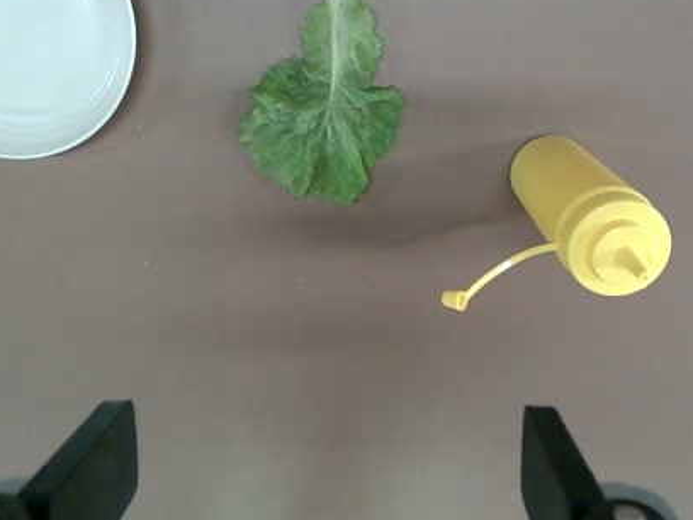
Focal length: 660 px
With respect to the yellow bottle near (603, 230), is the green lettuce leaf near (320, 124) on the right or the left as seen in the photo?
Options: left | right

left

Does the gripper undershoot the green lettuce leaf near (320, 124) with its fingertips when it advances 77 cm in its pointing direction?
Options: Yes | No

No

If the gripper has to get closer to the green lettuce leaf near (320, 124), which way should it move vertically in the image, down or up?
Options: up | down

up

